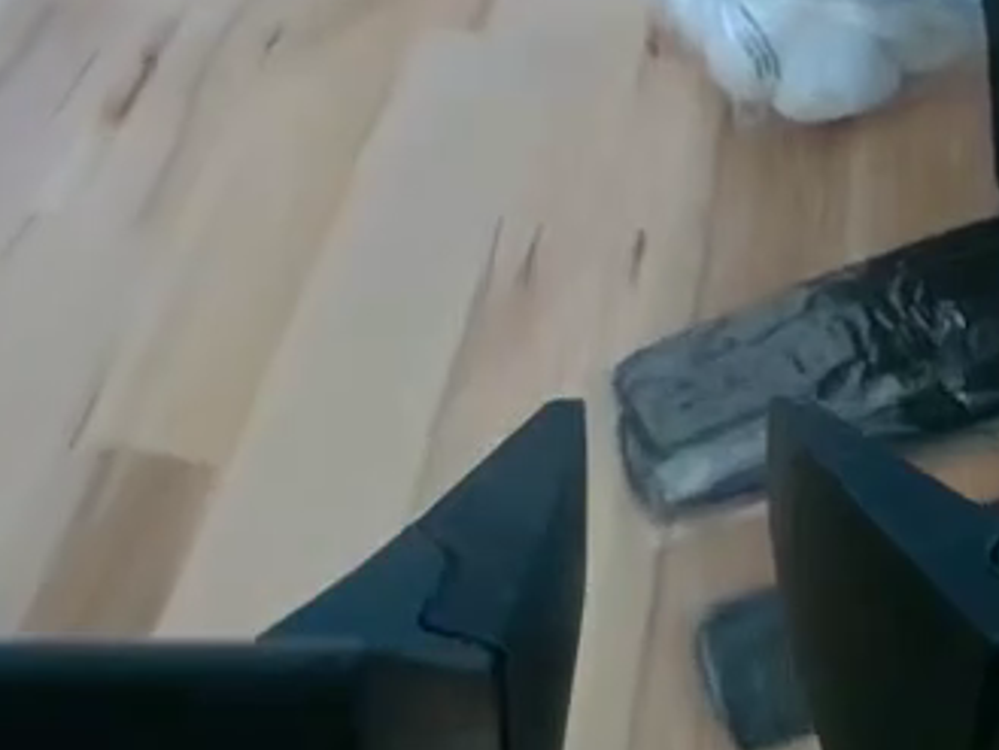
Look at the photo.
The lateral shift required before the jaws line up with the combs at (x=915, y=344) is 6 centimetres right.
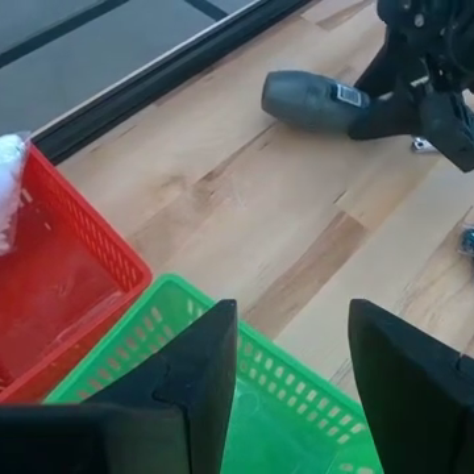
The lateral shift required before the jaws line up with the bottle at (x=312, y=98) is 3 centimetres right.
